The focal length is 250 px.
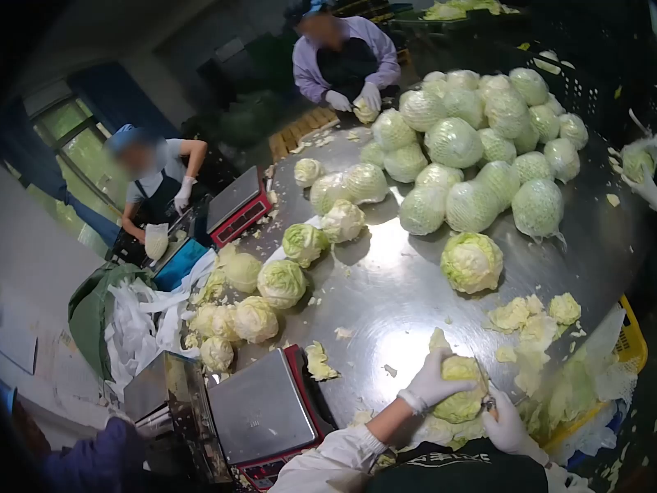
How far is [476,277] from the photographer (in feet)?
1.389

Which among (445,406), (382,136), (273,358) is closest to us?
(445,406)

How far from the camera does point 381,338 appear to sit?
55.2cm

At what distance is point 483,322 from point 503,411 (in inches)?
8.57

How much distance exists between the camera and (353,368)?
1.803 ft

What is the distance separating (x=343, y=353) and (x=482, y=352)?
325mm

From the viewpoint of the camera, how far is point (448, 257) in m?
0.465

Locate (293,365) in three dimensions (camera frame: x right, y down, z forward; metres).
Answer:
(-0.089, 0.274, 0.539)

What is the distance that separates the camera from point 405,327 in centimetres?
53.6

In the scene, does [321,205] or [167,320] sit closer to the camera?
[321,205]

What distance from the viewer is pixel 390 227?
28.97 inches

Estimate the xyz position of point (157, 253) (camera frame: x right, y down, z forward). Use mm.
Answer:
(-909, 28, 1107)

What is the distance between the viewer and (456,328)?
478 millimetres

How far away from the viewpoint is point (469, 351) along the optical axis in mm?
440

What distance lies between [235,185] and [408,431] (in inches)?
46.69

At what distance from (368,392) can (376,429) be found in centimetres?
19.5

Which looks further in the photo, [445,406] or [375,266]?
[375,266]

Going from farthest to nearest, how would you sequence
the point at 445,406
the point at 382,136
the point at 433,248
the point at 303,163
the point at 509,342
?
1. the point at 303,163
2. the point at 382,136
3. the point at 433,248
4. the point at 509,342
5. the point at 445,406

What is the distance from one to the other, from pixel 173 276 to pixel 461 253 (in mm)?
1311

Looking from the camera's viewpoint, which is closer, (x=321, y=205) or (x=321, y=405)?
(x=321, y=405)

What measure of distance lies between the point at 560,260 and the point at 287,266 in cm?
72.3

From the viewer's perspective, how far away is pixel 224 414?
21.39 inches

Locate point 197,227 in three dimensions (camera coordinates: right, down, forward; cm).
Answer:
(-65.2, -9.7, 113.1)
